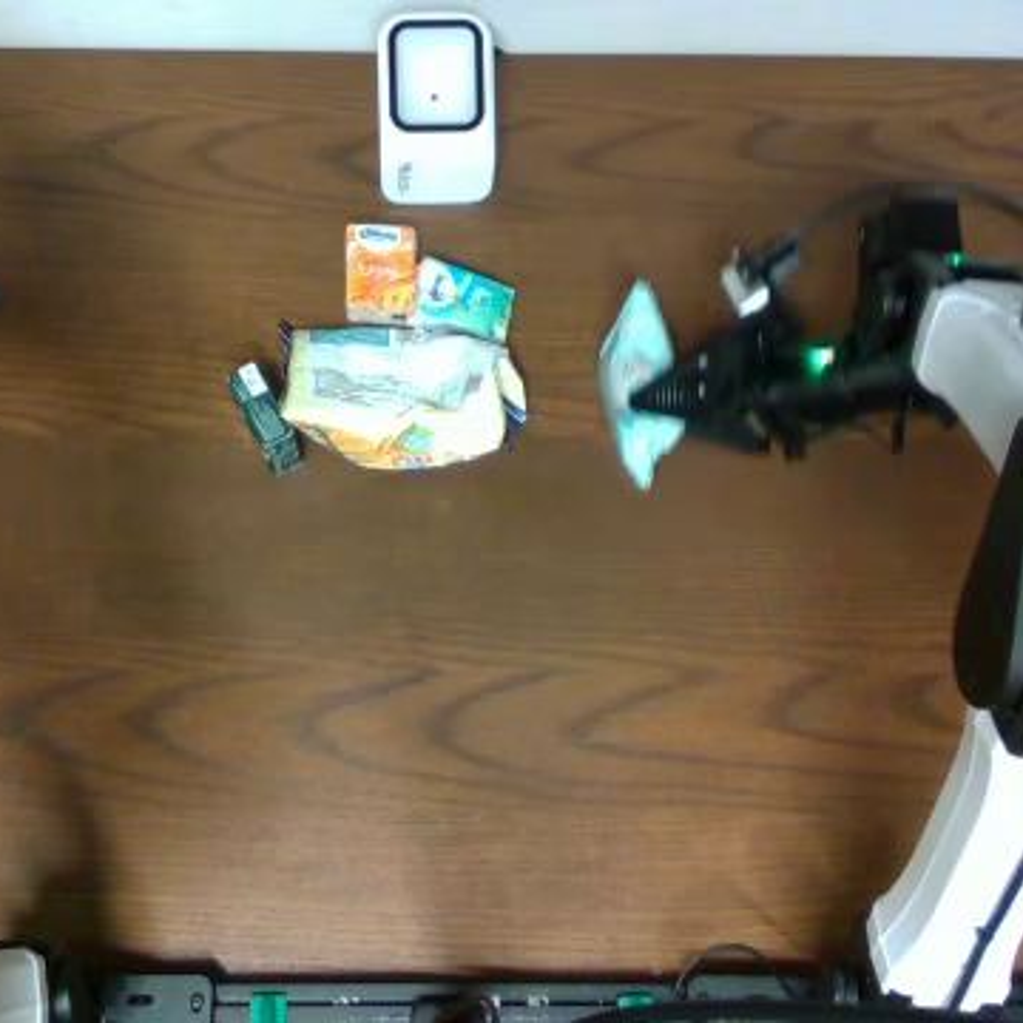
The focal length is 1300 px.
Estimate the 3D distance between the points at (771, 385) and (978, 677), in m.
0.311
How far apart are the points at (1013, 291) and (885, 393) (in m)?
0.119
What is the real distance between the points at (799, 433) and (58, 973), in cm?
57.6
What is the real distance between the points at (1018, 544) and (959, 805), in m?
0.154
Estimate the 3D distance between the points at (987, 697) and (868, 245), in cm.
37.4
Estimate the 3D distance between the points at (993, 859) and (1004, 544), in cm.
16.1
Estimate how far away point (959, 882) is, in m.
0.618
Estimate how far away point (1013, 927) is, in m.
0.630
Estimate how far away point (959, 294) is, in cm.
68.1
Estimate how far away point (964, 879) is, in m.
0.615
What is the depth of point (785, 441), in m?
0.855
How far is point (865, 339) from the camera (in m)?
0.747
